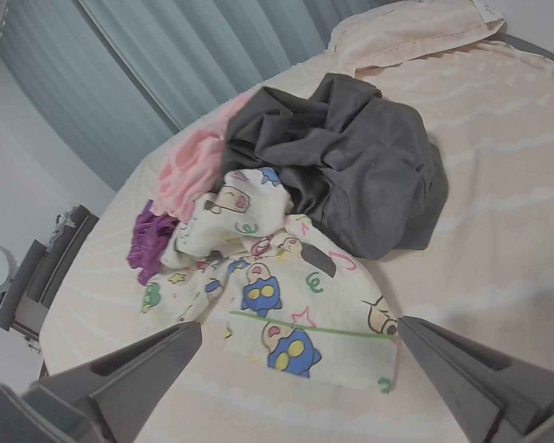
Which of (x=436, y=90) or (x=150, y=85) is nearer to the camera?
(x=436, y=90)

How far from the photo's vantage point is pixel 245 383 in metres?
0.167

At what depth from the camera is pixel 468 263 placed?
0.131 m

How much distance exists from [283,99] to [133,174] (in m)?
1.531

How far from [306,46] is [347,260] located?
4.463 feet

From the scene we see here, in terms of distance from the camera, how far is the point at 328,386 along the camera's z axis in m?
0.134

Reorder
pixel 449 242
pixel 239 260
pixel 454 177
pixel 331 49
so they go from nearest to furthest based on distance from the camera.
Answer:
pixel 449 242, pixel 454 177, pixel 239 260, pixel 331 49

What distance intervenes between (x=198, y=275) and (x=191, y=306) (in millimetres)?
40

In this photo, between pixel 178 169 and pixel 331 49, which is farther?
pixel 331 49

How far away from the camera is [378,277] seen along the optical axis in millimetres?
169

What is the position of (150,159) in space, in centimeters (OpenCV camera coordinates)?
(-84.0, -40.3, 128.6)

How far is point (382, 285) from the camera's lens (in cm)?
16.3

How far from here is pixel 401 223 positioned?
5.78 inches

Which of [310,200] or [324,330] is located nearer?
[324,330]

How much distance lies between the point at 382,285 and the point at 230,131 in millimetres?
211

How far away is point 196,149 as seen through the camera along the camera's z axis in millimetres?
262

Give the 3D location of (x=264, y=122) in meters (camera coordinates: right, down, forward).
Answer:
(-0.013, -0.096, 0.199)

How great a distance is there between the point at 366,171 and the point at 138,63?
6.111ft

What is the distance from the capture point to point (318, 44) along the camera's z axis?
100.7 cm

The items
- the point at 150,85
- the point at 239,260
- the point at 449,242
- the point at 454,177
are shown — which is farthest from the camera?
the point at 150,85

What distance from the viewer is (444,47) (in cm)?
31.0

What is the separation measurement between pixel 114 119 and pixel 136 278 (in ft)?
6.436

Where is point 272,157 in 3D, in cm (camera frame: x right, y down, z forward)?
(-0.5, -6.0, 19.9)
